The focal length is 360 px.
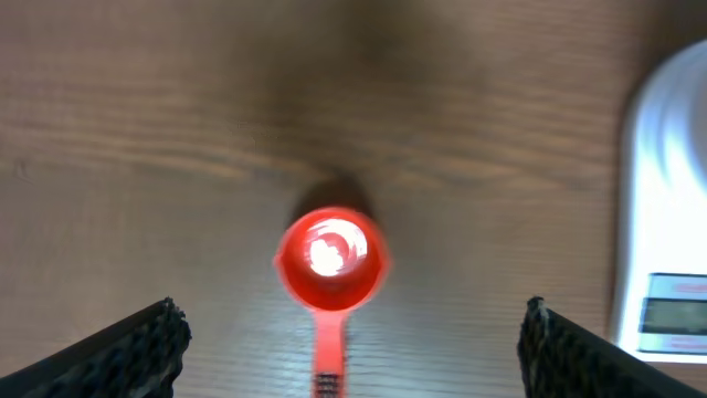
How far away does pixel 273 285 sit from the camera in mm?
246

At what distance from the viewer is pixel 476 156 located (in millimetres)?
251

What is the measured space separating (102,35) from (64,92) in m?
0.046

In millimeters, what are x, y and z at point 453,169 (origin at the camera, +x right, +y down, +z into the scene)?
(68, -21, 251)

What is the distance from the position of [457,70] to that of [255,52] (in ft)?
0.464

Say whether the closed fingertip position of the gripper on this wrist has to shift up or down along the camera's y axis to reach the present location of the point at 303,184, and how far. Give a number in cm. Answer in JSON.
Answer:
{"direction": "up", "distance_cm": 4.4}

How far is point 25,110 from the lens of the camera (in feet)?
0.795

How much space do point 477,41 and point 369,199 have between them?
136 millimetres

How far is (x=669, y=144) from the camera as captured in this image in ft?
0.720

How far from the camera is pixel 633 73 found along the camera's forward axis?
25.5cm

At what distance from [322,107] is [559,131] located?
0.554 ft

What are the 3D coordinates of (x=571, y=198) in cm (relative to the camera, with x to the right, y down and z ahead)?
(15.3, -0.1, 25.3)

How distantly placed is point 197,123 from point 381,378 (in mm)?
217

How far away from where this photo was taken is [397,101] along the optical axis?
0.250 meters

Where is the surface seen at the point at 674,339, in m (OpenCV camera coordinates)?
(0.213, 0.094, 0.238)

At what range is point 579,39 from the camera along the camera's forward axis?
255mm

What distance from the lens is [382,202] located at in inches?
9.80

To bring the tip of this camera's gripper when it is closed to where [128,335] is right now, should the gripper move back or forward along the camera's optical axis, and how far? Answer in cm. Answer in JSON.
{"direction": "back", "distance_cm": 2.0}

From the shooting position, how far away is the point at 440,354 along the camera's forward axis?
249 mm

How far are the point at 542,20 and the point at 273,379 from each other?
0.316 metres

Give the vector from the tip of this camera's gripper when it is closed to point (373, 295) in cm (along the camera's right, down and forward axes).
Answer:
(1.3, 3.3, 15.3)

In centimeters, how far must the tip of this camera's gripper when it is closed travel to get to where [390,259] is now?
15.6
